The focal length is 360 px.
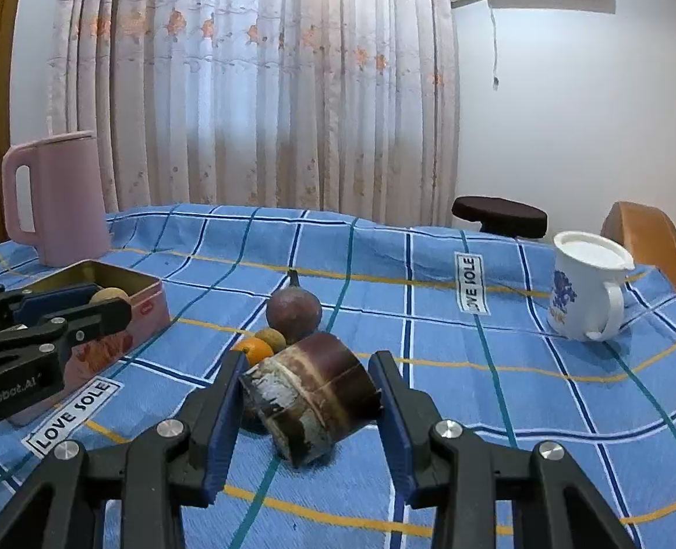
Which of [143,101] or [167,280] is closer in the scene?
[167,280]

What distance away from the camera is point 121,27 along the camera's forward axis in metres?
0.801

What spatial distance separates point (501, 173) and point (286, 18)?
1768 millimetres

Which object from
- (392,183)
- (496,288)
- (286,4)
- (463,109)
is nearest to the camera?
(496,288)

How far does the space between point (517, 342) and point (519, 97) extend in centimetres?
238.9

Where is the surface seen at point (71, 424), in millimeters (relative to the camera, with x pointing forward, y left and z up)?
(182, 183, -108)

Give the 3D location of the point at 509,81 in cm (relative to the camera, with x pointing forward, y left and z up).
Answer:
(202.1, -122.9, 131.8)

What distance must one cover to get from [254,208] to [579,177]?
7.558ft

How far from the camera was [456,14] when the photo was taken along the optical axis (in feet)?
6.677

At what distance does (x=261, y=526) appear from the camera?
0.483ft

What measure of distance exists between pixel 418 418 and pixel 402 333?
0.258 meters

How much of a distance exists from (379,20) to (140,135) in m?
1.427

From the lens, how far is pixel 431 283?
42.8 cm

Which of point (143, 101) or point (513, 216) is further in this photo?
point (513, 216)

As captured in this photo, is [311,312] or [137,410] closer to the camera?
[137,410]

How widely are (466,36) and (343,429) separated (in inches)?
110.71

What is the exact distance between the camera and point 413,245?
0.447 m

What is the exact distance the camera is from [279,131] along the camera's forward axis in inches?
55.64

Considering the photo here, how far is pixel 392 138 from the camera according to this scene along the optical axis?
193.7 centimetres

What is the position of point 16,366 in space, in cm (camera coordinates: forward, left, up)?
(8.1, 10.8, -3.2)

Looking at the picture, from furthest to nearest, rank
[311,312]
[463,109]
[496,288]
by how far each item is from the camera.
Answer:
[463,109] > [496,288] > [311,312]

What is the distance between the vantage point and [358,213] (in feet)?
6.166

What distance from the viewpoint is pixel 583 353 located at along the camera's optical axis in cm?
29.7
